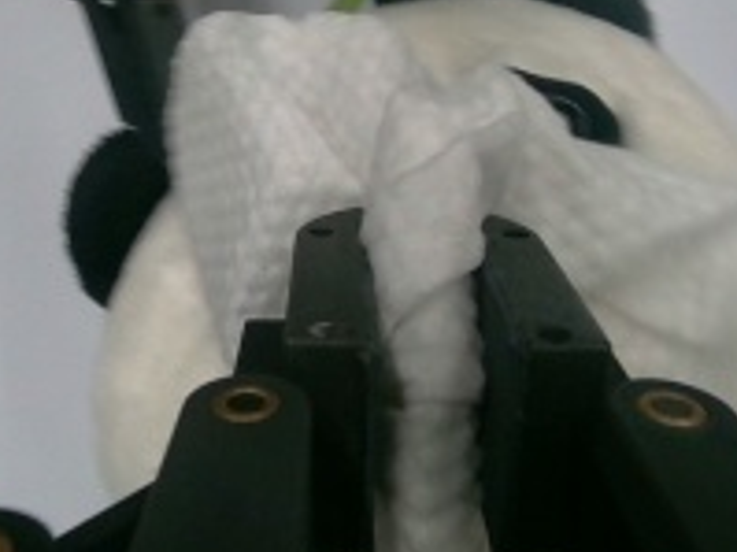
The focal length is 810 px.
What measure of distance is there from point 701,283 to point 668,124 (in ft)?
0.14

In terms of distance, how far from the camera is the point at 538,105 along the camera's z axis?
11.5cm

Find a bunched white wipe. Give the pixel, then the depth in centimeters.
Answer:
(427,242), 9.2 centimeters

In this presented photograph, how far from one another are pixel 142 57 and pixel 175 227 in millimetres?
31

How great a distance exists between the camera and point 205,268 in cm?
12.9

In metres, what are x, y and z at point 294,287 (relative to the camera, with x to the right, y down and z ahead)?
(-0.008, 0.001, 0.085)

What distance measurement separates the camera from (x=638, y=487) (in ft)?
0.21

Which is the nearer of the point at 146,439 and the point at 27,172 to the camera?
the point at 146,439

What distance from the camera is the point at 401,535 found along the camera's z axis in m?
0.09

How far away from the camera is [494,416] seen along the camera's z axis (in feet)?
0.28

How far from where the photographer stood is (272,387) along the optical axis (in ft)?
0.24

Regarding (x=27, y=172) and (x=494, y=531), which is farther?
(x=27, y=172)

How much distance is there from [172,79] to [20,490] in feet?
0.40

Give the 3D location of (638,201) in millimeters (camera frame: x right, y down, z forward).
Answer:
(38, -11, 116)

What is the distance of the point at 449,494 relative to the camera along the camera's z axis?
89mm

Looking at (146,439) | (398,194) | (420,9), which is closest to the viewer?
(398,194)

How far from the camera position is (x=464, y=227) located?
3.70 inches

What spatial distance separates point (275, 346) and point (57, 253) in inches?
6.15
